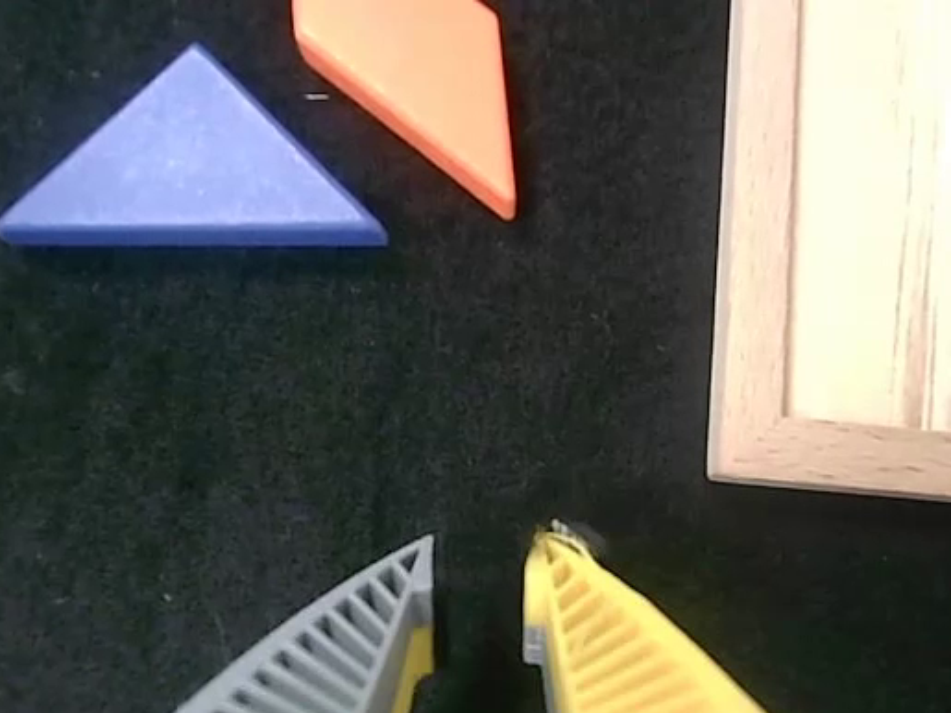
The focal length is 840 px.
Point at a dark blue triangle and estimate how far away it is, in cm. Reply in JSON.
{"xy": [192, 167], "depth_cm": 13.8}
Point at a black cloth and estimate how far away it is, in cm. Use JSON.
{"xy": [167, 442], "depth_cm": 14.2}
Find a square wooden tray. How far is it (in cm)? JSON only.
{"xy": [905, 277], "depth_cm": 13.9}
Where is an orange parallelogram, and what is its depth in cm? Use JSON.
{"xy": [418, 63], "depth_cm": 13.9}
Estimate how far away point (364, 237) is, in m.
0.14
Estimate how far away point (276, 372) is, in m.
0.14
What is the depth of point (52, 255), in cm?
14.6
